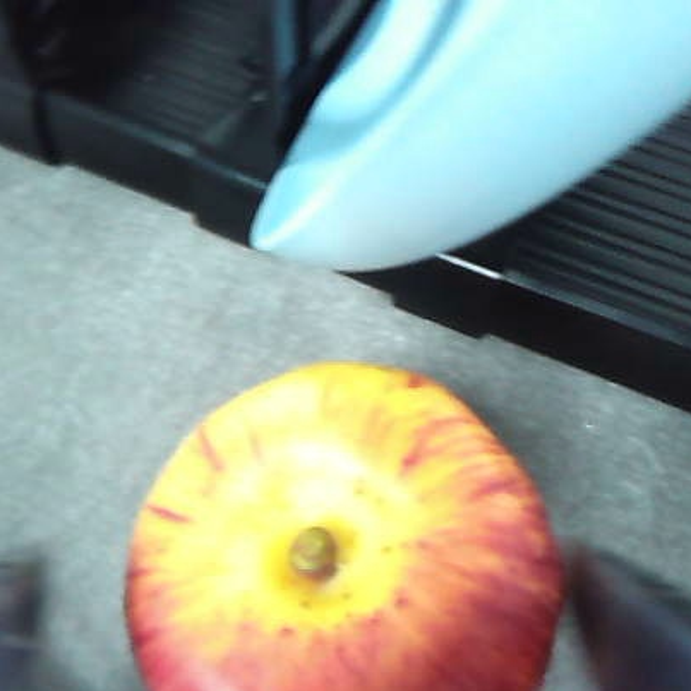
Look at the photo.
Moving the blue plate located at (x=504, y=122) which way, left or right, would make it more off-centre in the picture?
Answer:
right
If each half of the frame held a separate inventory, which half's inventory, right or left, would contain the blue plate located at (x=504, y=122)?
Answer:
right
